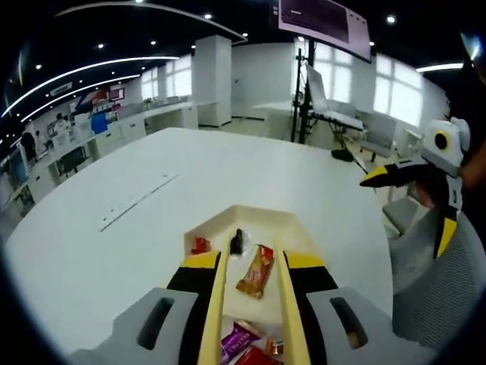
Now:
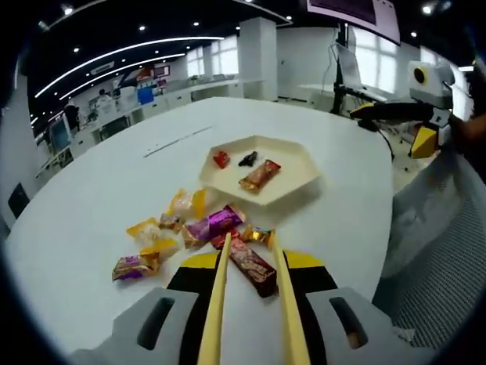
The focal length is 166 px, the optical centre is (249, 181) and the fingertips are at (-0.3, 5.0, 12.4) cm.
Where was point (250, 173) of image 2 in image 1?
[247, 273]
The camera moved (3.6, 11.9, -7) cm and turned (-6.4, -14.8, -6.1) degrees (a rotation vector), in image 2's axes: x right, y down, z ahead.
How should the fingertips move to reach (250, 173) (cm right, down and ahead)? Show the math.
In image 1: (247, 273)
Lens distortion: too large to triangulate
Depth: about 28.3 cm
Right of the camera = (x - centre x) * depth / focal length = (250 - 249) * 28.3 / 166 = 0.2 cm
Down from the camera = (y - centre y) * depth / focal length = (173 - 181) * 28.3 / 166 = -1.4 cm
Offset = (right, down, depth) - fingertips = (0.2, -1.4, 28.3) - (-0.3, 5.0, 12.4) = (0.5, -6.4, 15.9) cm
Would the fingertips close on that exact spot? no
